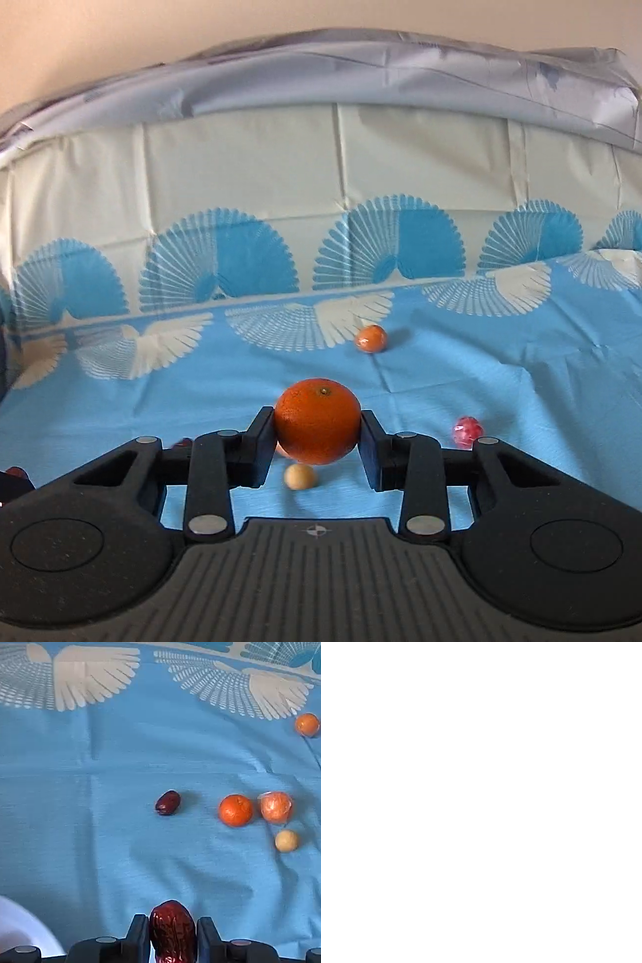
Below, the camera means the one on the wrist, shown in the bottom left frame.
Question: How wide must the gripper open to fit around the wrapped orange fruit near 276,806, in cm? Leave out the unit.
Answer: 4.0

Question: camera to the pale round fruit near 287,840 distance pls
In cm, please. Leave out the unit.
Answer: 39.8

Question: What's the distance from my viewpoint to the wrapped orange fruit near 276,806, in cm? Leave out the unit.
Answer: 40.8

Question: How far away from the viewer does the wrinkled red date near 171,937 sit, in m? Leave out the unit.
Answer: 0.138

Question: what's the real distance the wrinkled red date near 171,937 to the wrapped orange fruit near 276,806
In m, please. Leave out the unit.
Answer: 0.302

